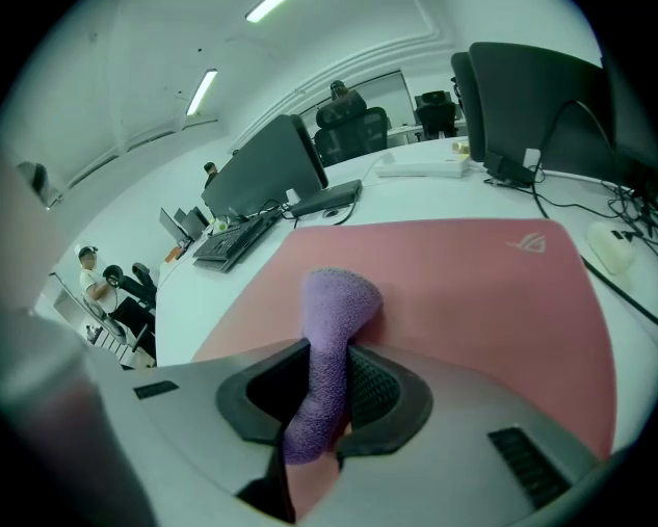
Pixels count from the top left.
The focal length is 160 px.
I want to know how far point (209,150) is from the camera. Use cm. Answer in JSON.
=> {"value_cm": 295}
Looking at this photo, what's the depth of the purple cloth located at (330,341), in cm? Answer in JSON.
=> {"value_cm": 9}
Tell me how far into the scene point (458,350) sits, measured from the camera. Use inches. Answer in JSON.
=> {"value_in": 3}
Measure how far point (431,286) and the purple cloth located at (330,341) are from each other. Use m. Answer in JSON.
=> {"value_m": 0.10}
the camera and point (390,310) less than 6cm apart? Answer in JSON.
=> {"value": false}
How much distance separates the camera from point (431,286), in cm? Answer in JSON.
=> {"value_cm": 13}
